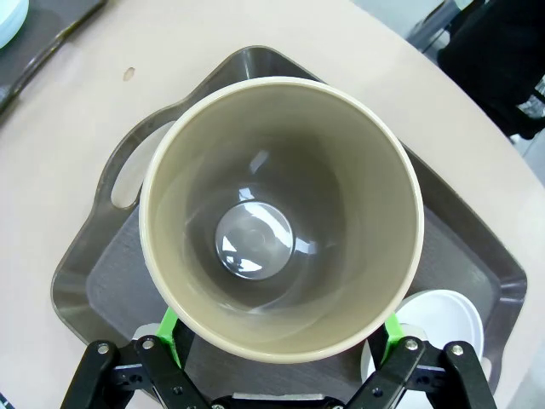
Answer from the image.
[INFO] depth to point <128, 356> (inches): 3.5
[INFO] point <193, 78> distance from viewpoint (inches): 10.3
[INFO] sensor-to-point <126, 84> distance (inches): 10.0
